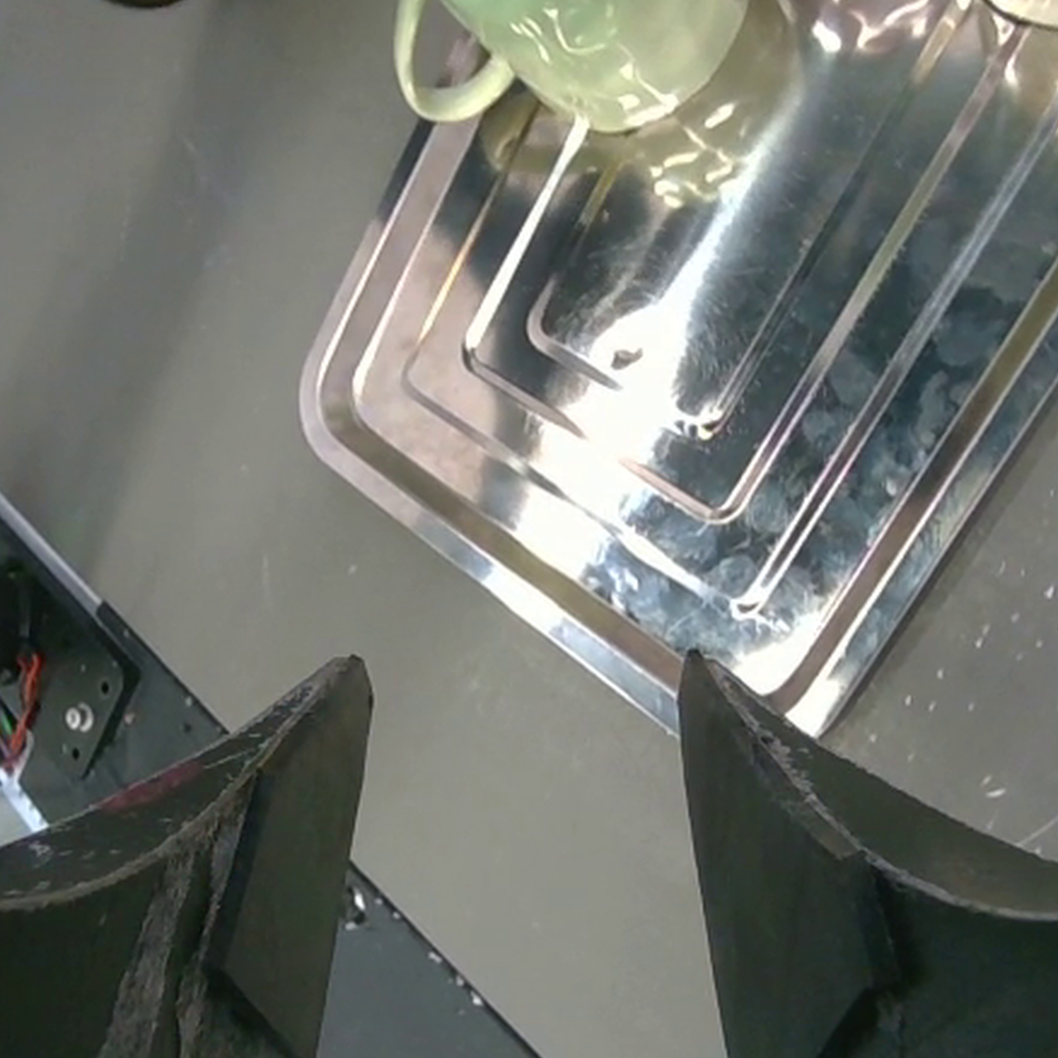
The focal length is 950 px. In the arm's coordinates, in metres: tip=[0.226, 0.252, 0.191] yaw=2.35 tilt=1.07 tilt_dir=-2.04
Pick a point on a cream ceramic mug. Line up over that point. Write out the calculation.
Cream ceramic mug: pixel (614, 44)
Where the gripper would land: (802, 665)
Error right in the picture ≈ -0.043 m
Error up in the picture ≈ 0.194 m
Picture right, in the arm's axes = (cos(yaw), sin(yaw)) = (cos(2.35), sin(2.35)) = (-0.703, 0.711)
Picture up, in the arm's axes = (-sin(yaw), cos(yaw)) = (-0.711, -0.703)
Move = error right * picture right + error up * picture up = -0.043 * (-0.703, 0.711) + 0.194 * (-0.711, -0.703) = (-0.108, -0.167) m
New position = tip + move = (0.226, 0.252) + (-0.108, -0.167) = (0.118, 0.085) m
Length of the move = sqrt((-0.108)^2 + (-0.167)^2) = 0.199 m
Lined up to begin with (within 0.02 m)? 0.199 >= 0.02, so no
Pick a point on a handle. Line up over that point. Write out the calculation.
Handle: pixel (443, 105)
Where the gripper would land: (802, 665)
Error right in the picture ≈ -0.127 m
Error up in the picture ≈ 0.211 m
Picture right, in the arm's axes = (cos(yaw), sin(yaw)) = (cos(2.35), sin(2.35)) = (-0.703, 0.711)
Picture up, in the arm's axes = (-sin(yaw), cos(yaw)) = (-0.711, -0.703)
Move = error right * picture right + error up * picture up = -0.127 * (-0.703, 0.711) + 0.211 * (-0.711, -0.703) = (-0.061, -0.239) m
New position = tip + move = (0.226, 0.252) + (-0.061, -0.239) = (0.165, 0.013) m
Length of the move = sqrt((-0.061)^2 + (-0.239)^2) = 0.247 m
Lined up to begin with (within 0.02 m)? 0.247 >= 0.02, so no
